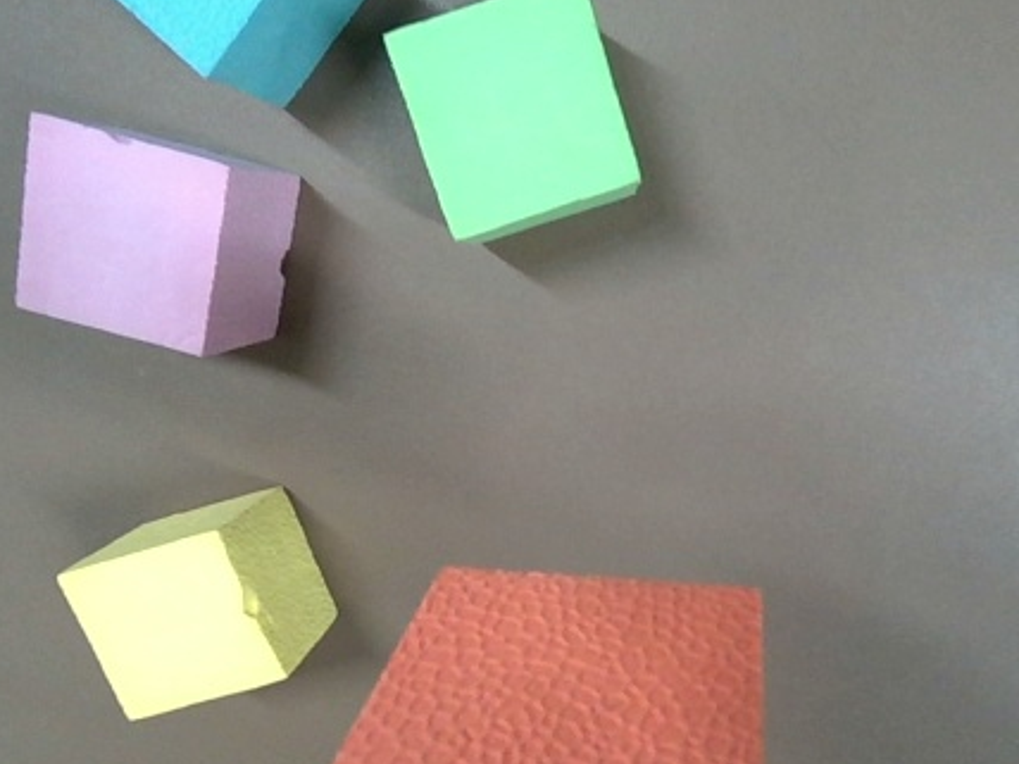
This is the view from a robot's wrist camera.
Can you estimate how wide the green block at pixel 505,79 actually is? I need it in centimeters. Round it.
Approximately 6 centimeters
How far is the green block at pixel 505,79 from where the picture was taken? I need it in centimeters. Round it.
Approximately 27 centimeters
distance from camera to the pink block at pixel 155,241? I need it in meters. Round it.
Approximately 0.28 meters
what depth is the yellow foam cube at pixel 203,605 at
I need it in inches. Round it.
Approximately 13 inches
